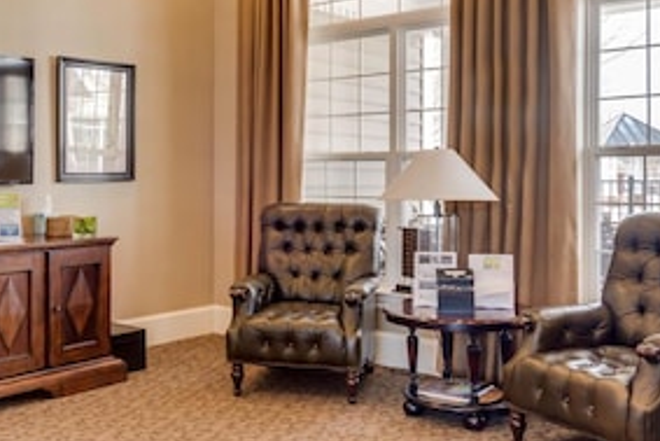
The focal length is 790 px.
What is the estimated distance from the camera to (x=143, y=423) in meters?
4.08

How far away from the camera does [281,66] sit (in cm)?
560

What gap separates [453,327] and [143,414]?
1.68 metres

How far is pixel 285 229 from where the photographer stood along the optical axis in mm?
5128

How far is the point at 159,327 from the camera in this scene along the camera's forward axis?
5.87 m

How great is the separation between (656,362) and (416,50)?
2830 mm

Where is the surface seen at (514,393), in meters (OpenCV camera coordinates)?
(0.82, 0.77, 3.74)

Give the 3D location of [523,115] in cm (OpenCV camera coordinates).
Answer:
(108, -60, 453)

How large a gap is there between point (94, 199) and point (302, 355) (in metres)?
1.94

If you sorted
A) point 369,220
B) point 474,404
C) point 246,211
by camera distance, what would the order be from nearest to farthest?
point 474,404 < point 369,220 < point 246,211

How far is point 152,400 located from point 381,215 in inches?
71.2

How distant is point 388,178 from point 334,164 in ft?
1.53

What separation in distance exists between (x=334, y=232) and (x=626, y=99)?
185 cm

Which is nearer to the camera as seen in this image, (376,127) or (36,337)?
(36,337)

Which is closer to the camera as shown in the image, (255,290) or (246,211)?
(255,290)

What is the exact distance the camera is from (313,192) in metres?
5.90

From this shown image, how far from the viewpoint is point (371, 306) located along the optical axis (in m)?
4.69

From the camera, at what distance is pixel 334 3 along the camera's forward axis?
18.9 ft

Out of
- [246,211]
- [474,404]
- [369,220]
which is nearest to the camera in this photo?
[474,404]

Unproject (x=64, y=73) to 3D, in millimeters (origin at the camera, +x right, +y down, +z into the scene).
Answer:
(-1765, -974, 5086)

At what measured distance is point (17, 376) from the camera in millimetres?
4331

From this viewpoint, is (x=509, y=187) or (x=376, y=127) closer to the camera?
(x=509, y=187)

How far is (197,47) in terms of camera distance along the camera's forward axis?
19.8 feet
